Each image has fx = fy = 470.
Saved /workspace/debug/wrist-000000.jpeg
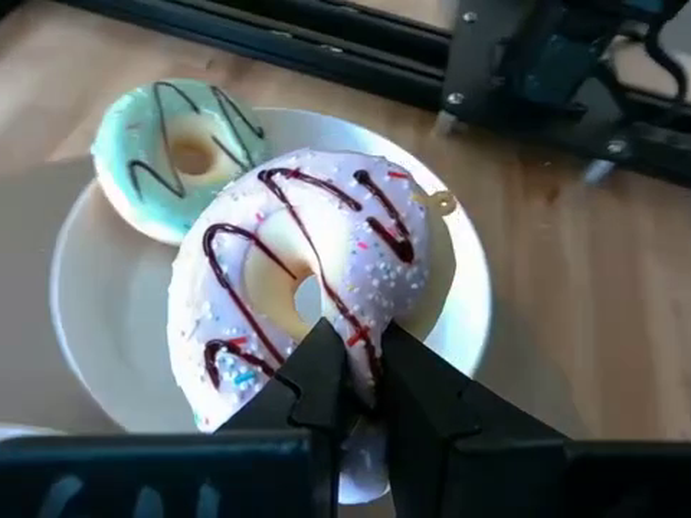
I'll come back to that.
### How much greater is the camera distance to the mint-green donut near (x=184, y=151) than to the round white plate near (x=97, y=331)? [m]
0.037

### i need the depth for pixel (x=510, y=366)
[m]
0.237

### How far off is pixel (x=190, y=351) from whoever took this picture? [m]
0.107

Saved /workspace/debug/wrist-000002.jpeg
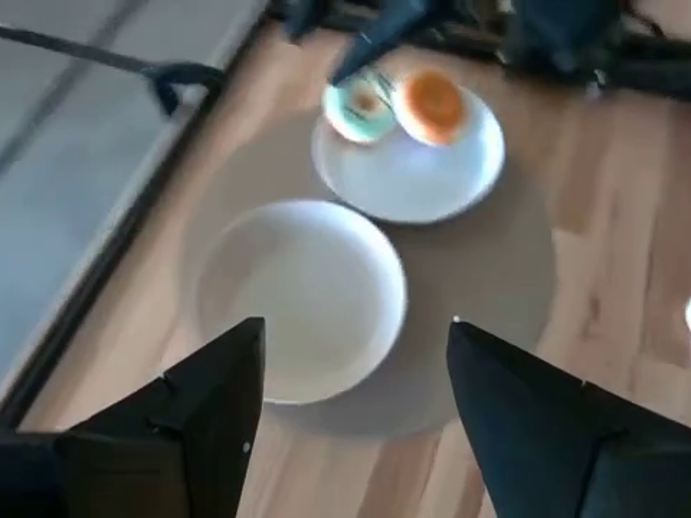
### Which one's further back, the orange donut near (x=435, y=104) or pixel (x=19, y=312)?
pixel (x=19, y=312)

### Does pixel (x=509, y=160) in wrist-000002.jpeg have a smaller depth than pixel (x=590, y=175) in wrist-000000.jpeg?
No.

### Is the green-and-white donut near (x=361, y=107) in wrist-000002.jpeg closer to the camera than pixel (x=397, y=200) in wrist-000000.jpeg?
No.

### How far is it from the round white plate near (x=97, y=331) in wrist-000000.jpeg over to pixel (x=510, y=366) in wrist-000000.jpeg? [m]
0.194

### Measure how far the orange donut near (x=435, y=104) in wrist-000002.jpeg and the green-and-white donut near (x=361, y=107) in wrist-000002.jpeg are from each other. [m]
0.080

